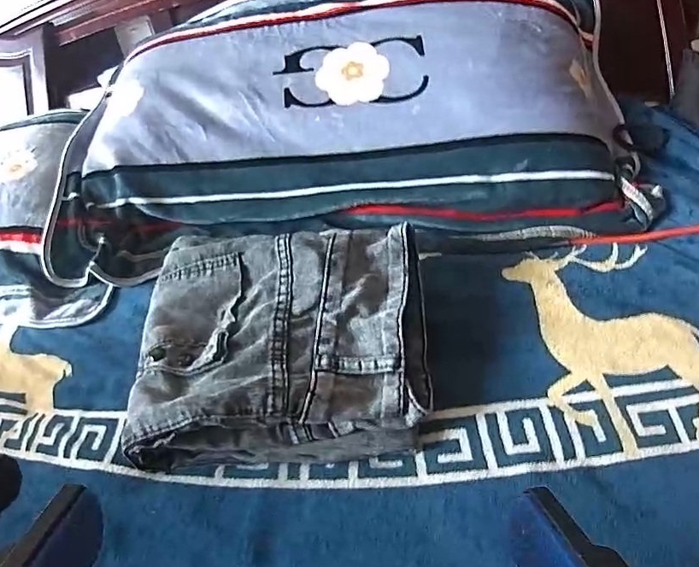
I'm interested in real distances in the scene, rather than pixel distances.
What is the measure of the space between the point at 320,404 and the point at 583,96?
461 millimetres

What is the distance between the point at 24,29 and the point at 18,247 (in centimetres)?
57.5

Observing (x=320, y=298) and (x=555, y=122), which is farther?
(x=555, y=122)

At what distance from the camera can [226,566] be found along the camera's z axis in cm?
28.9

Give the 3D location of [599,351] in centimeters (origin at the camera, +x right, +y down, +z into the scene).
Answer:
(19.8, 4.9, 38.0)

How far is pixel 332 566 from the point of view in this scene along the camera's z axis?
285 mm

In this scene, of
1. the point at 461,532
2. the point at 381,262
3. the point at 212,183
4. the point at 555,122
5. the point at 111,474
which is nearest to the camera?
the point at 461,532

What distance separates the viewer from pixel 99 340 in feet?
1.590

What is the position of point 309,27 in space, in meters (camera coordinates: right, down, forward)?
(-0.043, -0.327, 0.612)

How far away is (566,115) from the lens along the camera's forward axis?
50.8cm

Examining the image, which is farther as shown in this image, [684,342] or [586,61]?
[586,61]

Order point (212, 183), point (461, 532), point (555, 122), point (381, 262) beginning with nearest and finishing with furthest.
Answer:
point (461, 532) < point (381, 262) < point (555, 122) < point (212, 183)

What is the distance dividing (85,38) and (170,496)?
0.867 meters

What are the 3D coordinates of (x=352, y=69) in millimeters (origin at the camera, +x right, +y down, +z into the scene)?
(7, -250, 579)

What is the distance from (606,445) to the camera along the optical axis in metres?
0.322

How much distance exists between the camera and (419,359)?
382mm

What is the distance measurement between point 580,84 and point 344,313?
409 mm

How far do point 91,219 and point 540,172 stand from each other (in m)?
0.499

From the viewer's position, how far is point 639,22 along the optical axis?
2.034 feet

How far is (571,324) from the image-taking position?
40.6 cm

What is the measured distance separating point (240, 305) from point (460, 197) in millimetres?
248

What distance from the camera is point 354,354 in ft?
1.254

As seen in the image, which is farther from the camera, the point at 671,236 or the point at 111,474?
the point at 671,236
